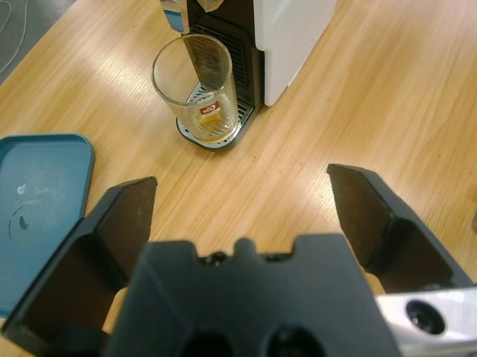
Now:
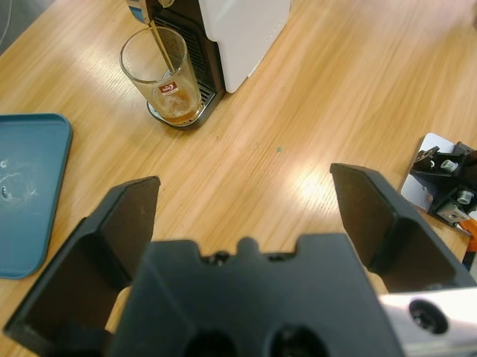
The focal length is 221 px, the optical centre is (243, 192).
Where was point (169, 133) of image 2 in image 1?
[200, 154]
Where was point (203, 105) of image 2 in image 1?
[240, 122]
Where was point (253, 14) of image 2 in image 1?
[304, 14]
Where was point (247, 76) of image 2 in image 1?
[287, 86]
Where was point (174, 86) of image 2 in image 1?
[216, 106]
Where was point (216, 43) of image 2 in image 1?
[263, 52]
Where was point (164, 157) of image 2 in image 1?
[195, 181]
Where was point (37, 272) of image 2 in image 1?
hidden
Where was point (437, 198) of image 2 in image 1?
out of view
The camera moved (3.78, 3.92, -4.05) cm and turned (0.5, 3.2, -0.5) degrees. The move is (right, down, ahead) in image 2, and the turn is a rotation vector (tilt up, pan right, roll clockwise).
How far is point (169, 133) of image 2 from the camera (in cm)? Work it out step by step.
Match in image 1: (200, 154)
Lens distortion: small
Without the rotation = (200, 154) rotated by (-0.5, -3.2, 0.5) degrees = (187, 155)
Shift in y = 155 - 133 = 22 px
Pixels from centre = 155 - 192 = -37 px
Depth = (focal length * move down - pixels from centre * move ahead) / shift = (221 * 3.92 - (-37) * (-4.05)) / 22 = (866.32 - 149.85) / 22 = 716.47 / 22 = 32.6 cm
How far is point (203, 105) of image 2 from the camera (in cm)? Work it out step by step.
Match in image 1: (240, 122)
Lens distortion: small
Without the rotation = (240, 122) rotated by (-0.5, -3.2, 0.5) degrees = (228, 124)
Shift in x = 228 - 203 = 25 px
Pixels from centre = 228 - 243 = -15 px
Depth = (focal length * move right - pixels from centre * move ahead) / shift = (221 * 3.78 - (-15) * (-4.05)) / 25 = (835.38 - 60.75) / 25 = 774.63 / 25 = 31.0 cm
